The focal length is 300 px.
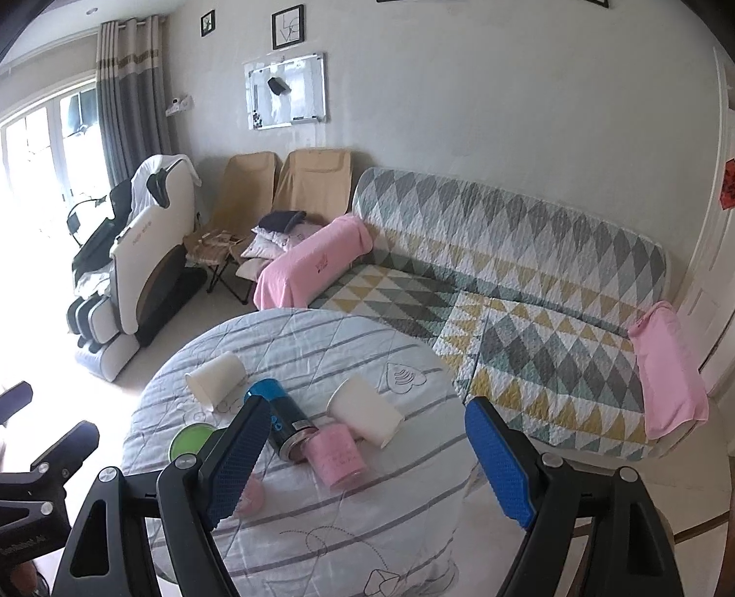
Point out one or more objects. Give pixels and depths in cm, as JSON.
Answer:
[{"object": "pink cup", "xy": [336, 455], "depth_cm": 31.1}]

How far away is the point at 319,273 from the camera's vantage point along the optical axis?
1.189 meters

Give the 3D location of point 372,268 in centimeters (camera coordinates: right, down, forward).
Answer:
(2.5, -14.0, 143.1)

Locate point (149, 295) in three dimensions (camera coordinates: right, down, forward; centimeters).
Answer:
(-131.4, -4.7, 147.2)

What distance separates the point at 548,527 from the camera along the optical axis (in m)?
0.045

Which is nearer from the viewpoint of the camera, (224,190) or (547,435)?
(547,435)

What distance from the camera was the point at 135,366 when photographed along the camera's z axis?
4.525 ft

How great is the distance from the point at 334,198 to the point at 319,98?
60.4 cm

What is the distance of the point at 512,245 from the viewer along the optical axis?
1.164 metres

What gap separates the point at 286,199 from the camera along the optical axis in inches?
67.72

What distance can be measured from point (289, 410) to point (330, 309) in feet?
2.693

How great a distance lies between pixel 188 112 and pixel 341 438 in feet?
8.892

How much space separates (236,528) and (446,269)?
125.5cm

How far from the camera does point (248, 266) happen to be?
1.501m

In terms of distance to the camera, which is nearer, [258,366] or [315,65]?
[258,366]

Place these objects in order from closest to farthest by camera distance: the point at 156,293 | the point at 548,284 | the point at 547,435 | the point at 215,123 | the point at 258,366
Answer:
the point at 258,366
the point at 547,435
the point at 548,284
the point at 156,293
the point at 215,123

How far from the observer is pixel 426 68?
1098mm

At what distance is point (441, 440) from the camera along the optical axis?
0.374 metres
